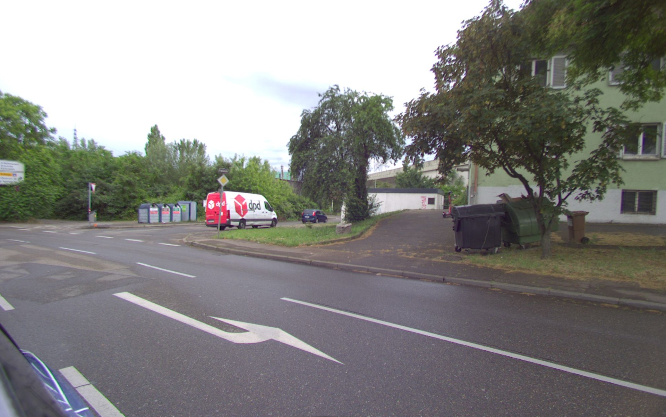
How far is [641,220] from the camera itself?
13670 millimetres

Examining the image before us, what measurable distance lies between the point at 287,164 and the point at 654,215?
15.5m

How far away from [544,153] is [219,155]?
4286cm

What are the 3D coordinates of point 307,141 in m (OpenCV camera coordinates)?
(-1.09, -3.42, 18.55)

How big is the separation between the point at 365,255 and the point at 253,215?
1587 cm

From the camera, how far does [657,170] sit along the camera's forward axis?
13.5 m

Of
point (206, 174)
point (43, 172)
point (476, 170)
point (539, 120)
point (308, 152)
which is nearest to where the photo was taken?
point (539, 120)

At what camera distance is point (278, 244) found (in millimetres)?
13607

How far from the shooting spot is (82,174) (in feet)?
129

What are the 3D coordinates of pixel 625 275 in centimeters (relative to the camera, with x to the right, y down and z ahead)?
(625, 138, 727)

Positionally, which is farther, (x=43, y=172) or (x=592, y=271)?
(x=43, y=172)

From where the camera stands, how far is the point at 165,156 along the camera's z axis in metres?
43.2

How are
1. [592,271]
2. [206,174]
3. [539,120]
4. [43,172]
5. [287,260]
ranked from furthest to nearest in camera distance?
[206,174]
[43,172]
[287,260]
[592,271]
[539,120]

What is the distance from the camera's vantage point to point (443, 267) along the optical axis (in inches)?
343

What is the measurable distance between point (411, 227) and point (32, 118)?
32896 millimetres

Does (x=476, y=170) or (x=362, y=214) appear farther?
(x=362, y=214)

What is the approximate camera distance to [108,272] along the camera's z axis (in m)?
8.47

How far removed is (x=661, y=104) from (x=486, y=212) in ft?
33.0

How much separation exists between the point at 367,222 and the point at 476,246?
766 cm

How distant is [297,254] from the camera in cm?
1128

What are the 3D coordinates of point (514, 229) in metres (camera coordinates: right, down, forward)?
(5.40, 0.62, 9.99)

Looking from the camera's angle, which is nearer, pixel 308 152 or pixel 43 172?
pixel 308 152

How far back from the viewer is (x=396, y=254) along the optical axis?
11.0m
